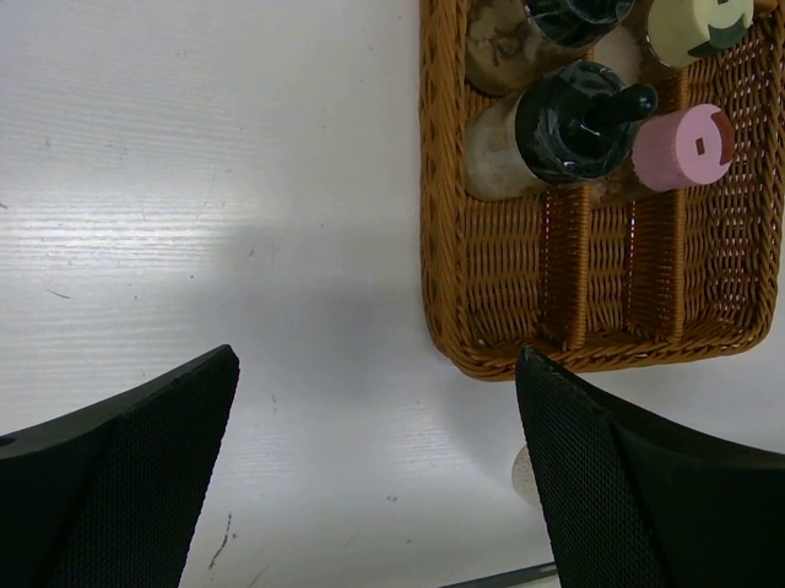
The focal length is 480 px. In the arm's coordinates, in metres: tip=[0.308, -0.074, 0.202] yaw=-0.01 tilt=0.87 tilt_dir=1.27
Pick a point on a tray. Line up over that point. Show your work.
Tray: at (491, 306)
Where the gripper would land: (294, 306)
Offset right in the picture ≈ 0.148 m
Offset up in the picture ≈ -0.002 m
Picture right, in the arm's axes = (cos(yaw), sin(yaw)) = (cos(-0.01), sin(-0.01)) = (1.000, -0.010)
Picture up, in the arm's axes = (-sin(yaw), cos(yaw)) = (0.010, 1.000)
Move = offset right · picture right + offset up · picture up = 0.148 · (1.000, -0.010) + (-0.002) · (0.010, 1.000) = (0.148, -0.003) m
New position = tip + move = (0.308, -0.074) + (0.148, -0.003) = (0.456, -0.077) m
Distance to move = √(0.148² + (-0.003)²) = 0.148 m
Lined up already (within 0.02 m)? 0.148 ≥ 0.02, so no
